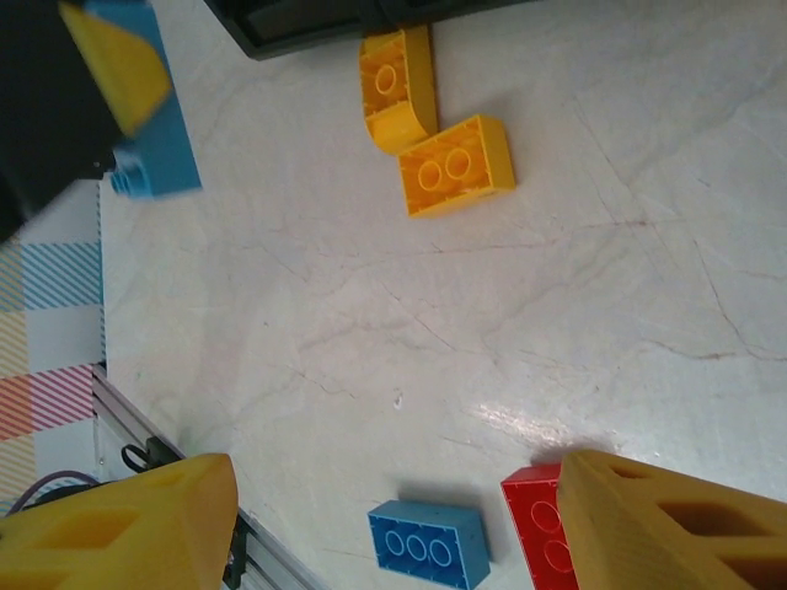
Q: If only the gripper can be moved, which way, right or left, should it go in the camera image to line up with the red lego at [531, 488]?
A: Right
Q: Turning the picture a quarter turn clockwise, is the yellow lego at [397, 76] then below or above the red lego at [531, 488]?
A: Above
